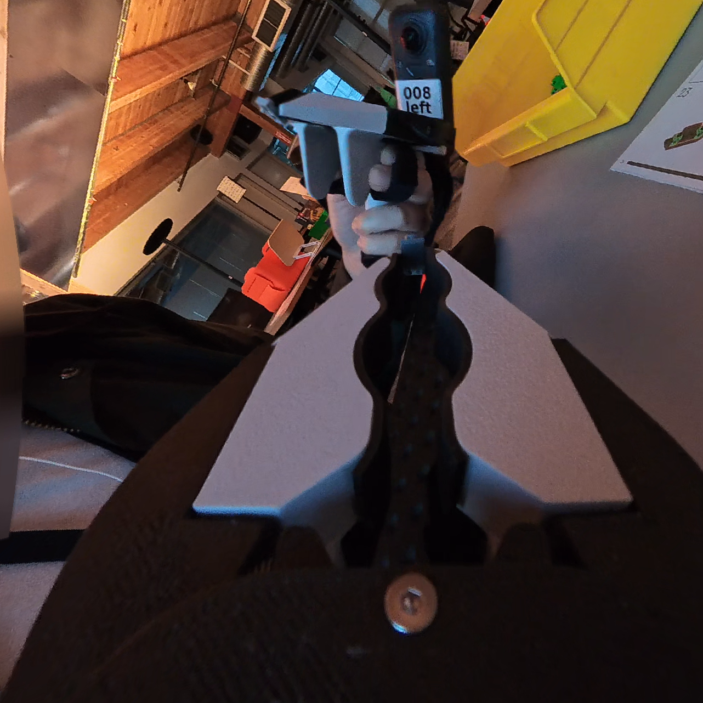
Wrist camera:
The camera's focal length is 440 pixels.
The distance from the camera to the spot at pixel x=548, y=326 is 9.6 inches.
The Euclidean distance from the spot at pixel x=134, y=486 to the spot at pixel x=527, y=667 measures 2.3 inches.
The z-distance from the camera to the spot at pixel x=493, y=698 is 1.8 inches.
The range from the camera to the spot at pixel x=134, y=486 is 3.0 inches.
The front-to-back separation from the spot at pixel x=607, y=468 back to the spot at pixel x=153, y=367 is 13.1 inches.
